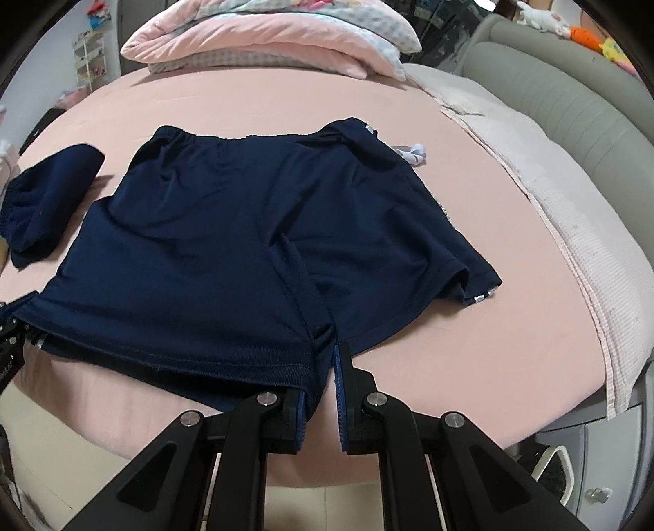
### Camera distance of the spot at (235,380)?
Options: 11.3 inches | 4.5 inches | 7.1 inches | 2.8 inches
4.5 inches

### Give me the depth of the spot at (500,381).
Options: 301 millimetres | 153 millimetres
153 millimetres

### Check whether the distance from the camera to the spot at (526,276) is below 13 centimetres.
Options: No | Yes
No

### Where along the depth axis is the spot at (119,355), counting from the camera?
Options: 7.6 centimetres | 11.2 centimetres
11.2 centimetres

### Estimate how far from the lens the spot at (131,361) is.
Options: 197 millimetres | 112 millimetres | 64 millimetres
112 millimetres

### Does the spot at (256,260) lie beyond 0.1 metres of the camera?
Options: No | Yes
Yes

